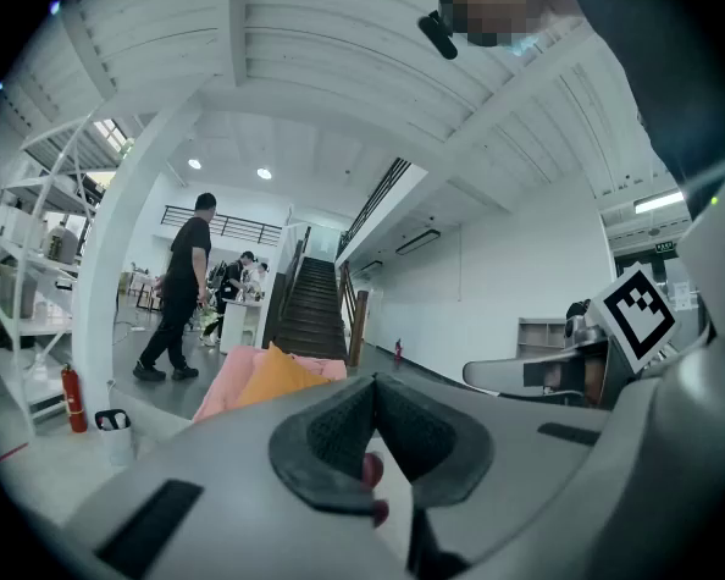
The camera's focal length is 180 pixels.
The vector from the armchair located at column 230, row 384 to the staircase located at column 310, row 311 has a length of 3.26 meters.
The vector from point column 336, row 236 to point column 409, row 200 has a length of 6.20 meters.
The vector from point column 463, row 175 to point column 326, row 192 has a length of 6.02 meters.
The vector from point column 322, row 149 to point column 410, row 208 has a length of 4.09 meters.
